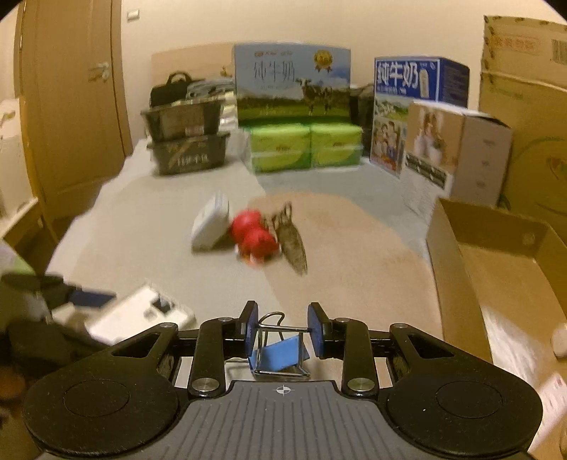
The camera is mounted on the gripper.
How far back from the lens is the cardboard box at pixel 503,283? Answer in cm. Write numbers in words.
Twenty-four centimetres

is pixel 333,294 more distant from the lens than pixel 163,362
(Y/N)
Y

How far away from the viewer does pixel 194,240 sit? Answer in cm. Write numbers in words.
Thirty centimetres

